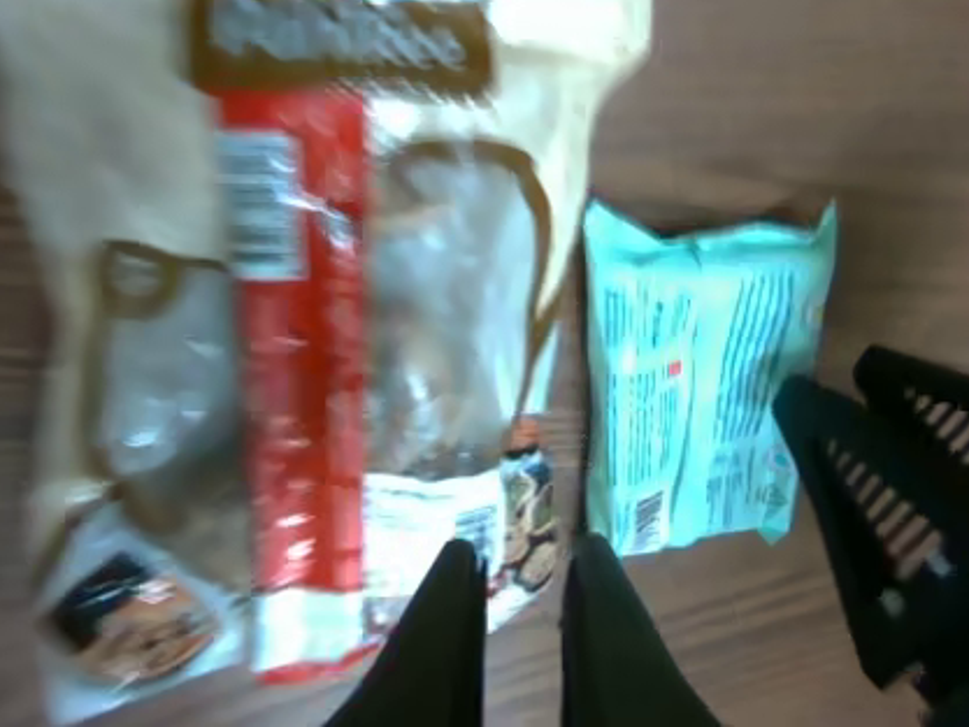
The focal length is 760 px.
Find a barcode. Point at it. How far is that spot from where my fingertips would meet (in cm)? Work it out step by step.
Where the fingertips would meet: at (505, 577), depth ≈ 9.5 cm
Barcode: at (261, 154), depth ≈ 16.3 cm
Ahead = object depth - fingertip depth = 16.3 - 9.5 = 6.8 cm
Right of the fingertips ≈ -5.3 cm
Down from the fingertips ≈ -6.8 cm
Straight-line distance = sqrt(ahead^2 + right^2 + down^2) = sqrt(6.8^2 + (-5.3)^2 + (-6.8)^2) = 11.0 cm
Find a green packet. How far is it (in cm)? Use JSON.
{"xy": [705, 298], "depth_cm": 21.4}
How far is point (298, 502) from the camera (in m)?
0.187
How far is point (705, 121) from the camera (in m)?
0.221
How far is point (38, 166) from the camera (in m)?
0.174
